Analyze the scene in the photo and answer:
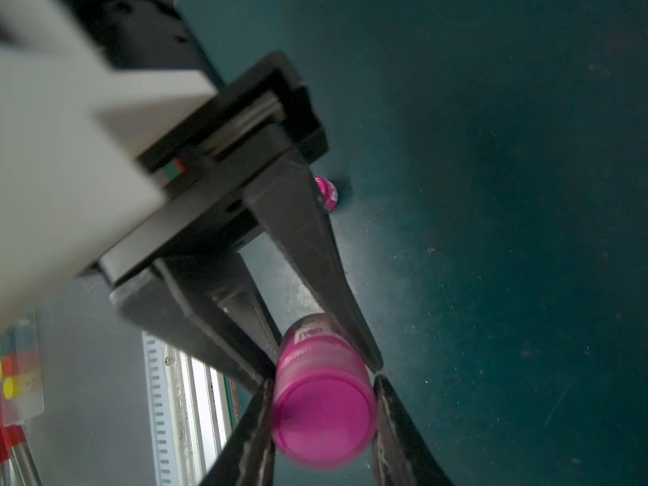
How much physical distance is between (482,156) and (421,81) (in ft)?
0.293

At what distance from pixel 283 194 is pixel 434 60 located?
258 millimetres

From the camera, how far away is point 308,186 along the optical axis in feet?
0.280

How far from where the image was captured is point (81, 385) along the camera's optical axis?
0.441m

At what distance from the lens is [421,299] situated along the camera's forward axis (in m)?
0.253

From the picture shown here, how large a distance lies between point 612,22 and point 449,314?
247mm

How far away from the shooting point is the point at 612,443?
201 millimetres

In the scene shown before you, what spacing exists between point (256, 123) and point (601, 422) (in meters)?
0.296

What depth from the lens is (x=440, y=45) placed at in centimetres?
25.9

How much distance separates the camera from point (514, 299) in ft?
0.744

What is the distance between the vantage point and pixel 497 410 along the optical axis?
0.228 metres

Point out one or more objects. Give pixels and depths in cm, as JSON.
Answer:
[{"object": "lid", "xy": [323, 414], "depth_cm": 8.1}]

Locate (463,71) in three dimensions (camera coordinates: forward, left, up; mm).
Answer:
(250, -127, 147)

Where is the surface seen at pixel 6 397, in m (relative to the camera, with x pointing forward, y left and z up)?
(0.465, 0.550, -0.248)

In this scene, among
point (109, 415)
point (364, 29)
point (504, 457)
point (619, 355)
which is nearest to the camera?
point (619, 355)

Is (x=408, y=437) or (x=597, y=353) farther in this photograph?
(x=597, y=353)

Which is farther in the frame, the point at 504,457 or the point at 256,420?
the point at 504,457

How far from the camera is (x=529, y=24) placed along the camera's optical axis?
232 mm
